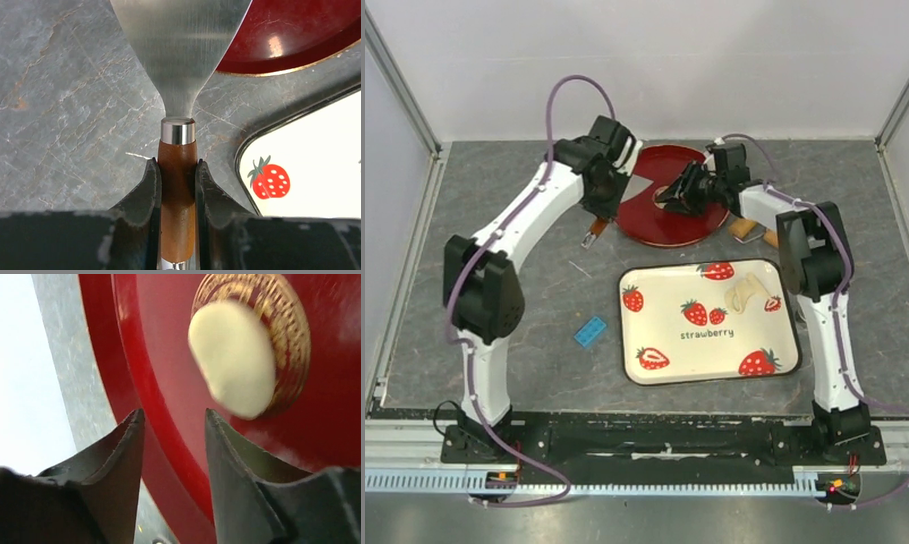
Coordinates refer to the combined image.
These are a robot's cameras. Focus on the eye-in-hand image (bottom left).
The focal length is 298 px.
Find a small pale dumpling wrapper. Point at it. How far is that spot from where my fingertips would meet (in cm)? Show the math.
Where the fingertips would meet: at (175, 414), depth ≈ 14.9 cm
Small pale dumpling wrapper: at (234, 359), depth ≈ 13.0 cm
Forward = object depth − fingertip depth = 13.0 − 14.9 = -1.9 cm
Right of the fingertips ≈ 2.6 cm
Down from the fingertips ≈ -2.6 cm
Total distance = √(forward² + right² + down²) = √((-1.9)² + 2.6² + (-2.6)²) = 4.1 cm
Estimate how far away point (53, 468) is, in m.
0.076
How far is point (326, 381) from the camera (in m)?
0.102
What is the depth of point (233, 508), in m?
0.072
